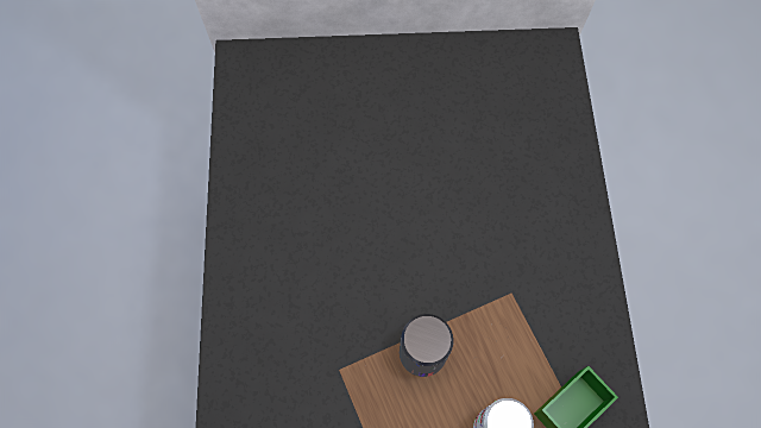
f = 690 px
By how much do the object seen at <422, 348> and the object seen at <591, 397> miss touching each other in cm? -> 15.1
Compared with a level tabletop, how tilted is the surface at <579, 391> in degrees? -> 0
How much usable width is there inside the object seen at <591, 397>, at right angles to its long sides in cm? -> 5.2
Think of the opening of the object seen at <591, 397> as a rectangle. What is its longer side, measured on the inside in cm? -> 8.9
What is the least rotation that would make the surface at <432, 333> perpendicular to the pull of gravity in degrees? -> 0
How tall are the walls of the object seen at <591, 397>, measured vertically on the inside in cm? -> 5.3
